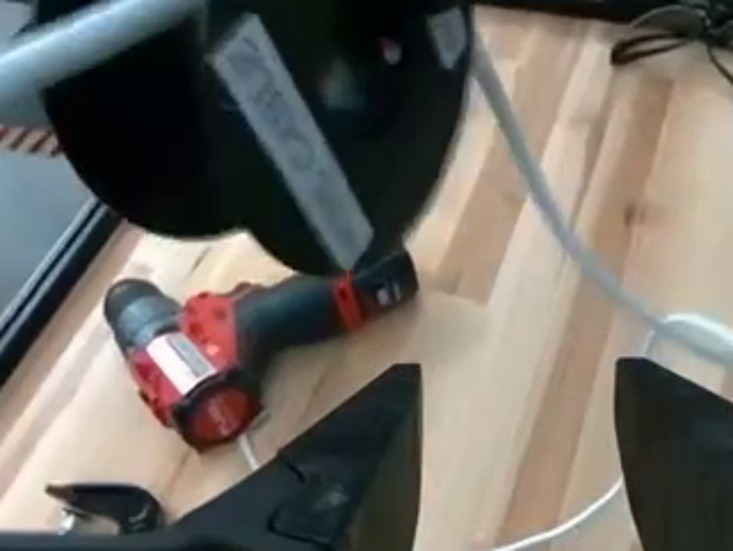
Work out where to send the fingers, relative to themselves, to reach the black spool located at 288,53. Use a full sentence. The move that takes the tool tip to the black spool located at 288,53, in its own frame, is 3.1 centimetres left, 4.8 centimetres up and 0.7 centimetres forward.
